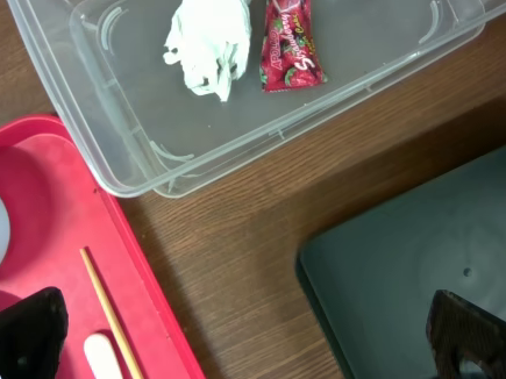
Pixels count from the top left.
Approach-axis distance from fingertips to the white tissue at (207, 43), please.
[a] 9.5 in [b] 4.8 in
[a] 9.5 in
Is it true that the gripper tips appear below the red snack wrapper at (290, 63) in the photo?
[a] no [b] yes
[b] yes
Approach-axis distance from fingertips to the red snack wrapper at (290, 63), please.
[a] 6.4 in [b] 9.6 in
[b] 9.6 in
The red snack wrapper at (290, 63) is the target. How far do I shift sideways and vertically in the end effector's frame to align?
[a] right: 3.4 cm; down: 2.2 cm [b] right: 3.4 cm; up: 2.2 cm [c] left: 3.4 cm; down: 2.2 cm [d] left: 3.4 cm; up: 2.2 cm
[b] right: 3.4 cm; up: 2.2 cm
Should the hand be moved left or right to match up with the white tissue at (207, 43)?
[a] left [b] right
[a] left
